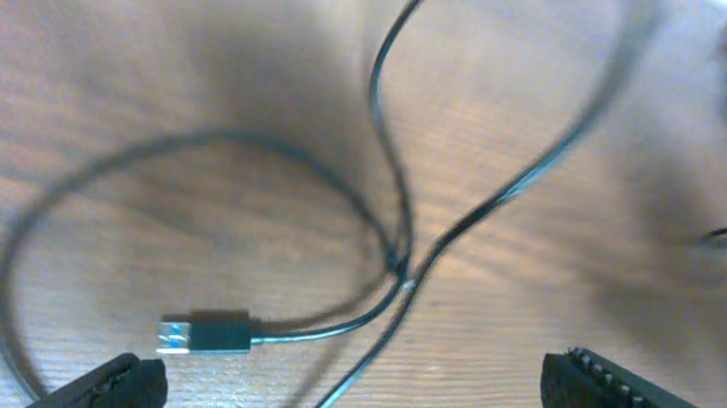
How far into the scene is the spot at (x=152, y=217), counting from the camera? 196mm.
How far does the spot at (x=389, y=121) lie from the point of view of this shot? 264mm.
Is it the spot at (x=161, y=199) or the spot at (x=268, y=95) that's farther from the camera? The spot at (x=268, y=95).
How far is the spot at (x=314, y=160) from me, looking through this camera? 237mm.
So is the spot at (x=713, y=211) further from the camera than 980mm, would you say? No.
